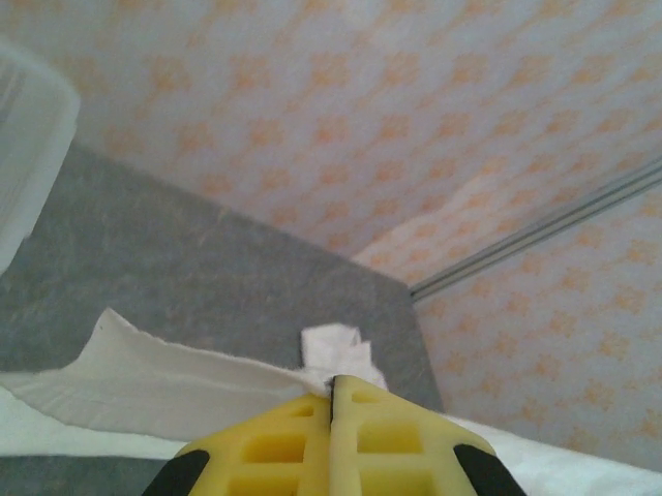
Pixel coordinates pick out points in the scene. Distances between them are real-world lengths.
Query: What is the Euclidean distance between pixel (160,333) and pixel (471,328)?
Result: About 715 millimeters, straight-line.
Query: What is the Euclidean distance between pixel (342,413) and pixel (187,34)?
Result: About 473 millimeters, straight-line.
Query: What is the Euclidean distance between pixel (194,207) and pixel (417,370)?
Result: About 570 millimeters, straight-line.
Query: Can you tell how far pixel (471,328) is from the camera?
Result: 949 millimeters, roughly.
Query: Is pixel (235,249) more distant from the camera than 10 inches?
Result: Yes
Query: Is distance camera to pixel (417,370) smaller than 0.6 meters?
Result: No
